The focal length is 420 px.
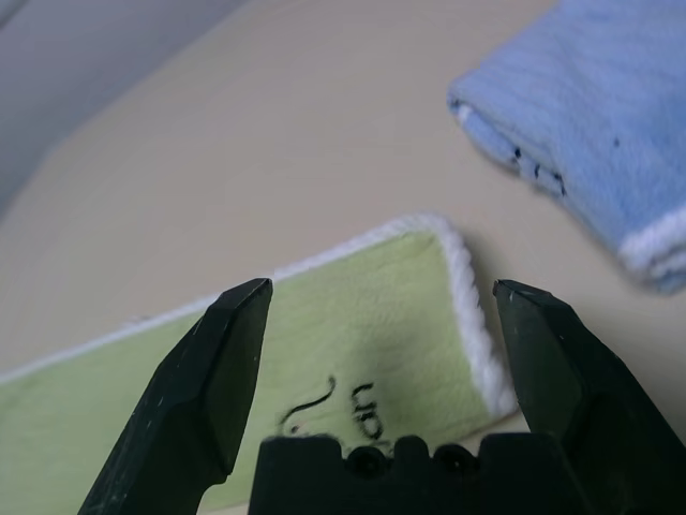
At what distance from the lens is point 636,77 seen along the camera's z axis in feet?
0.519

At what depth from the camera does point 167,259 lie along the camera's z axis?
0.352 m

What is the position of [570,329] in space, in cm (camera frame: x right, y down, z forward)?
(5.0, 1.5, 9.1)

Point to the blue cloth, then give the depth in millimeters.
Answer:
(600, 129), 153 millimeters

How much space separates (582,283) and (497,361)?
6.0cm

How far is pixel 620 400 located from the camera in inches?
2.88

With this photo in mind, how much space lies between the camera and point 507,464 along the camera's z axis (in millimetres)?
63

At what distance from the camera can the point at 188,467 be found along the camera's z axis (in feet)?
0.255

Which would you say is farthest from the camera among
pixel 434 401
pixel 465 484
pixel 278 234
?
pixel 278 234

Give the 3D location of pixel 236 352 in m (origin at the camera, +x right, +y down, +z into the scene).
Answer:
(-0.022, 0.021, 0.095)

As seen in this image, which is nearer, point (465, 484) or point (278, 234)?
point (465, 484)

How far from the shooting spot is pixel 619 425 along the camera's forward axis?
7.3 cm

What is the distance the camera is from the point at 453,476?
6.3 cm

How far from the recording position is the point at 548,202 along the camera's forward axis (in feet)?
0.642

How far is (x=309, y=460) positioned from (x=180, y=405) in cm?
2.6

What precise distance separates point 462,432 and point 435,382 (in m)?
0.020

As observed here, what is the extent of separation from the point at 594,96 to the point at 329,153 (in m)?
0.181

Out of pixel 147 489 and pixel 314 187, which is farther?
pixel 314 187
